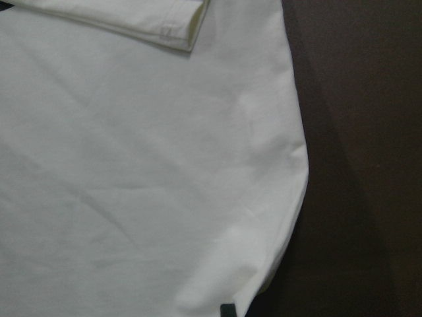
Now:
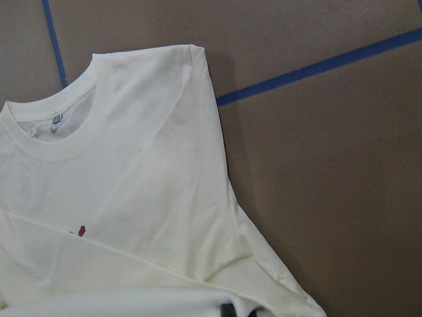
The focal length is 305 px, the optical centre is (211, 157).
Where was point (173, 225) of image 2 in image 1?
out of view
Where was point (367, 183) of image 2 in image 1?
out of view
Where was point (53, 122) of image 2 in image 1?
out of view
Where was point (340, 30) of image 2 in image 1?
out of view
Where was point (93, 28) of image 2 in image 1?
out of view
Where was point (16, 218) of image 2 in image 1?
out of view
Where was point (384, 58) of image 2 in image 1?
out of view
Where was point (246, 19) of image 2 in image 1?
out of view
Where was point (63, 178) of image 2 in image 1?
out of view
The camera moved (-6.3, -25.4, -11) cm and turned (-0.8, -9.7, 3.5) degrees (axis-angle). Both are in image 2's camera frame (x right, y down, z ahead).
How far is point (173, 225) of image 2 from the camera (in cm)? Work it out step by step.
In image 1: out of view, so can't triangulate
Depth by eye ≈ 34.5 cm
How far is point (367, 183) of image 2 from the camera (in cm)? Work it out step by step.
In image 1: out of view, so can't triangulate
Depth by eye ≈ 27.8 cm
